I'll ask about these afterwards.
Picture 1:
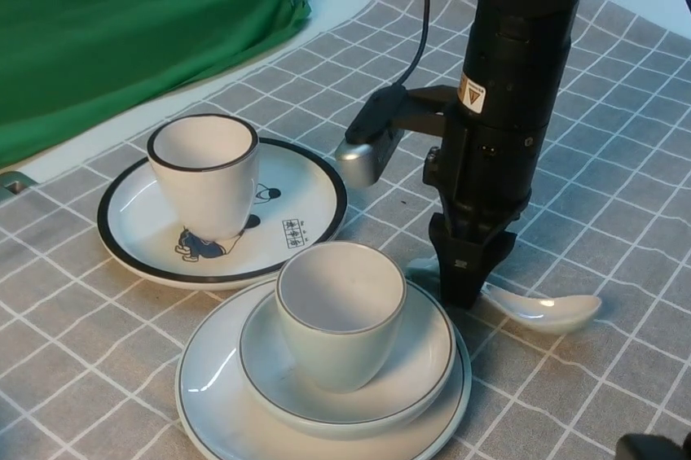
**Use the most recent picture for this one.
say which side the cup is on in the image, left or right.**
Left

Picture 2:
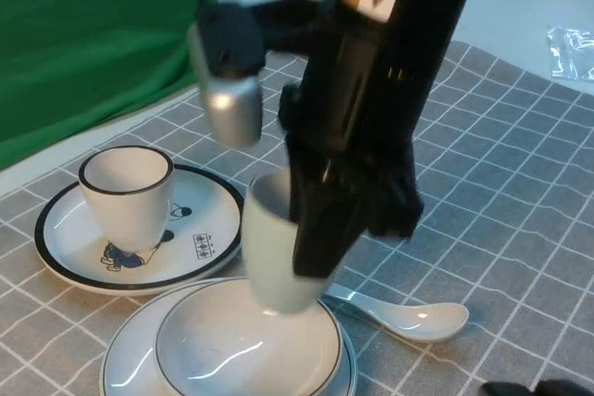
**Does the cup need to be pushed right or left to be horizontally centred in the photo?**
Right

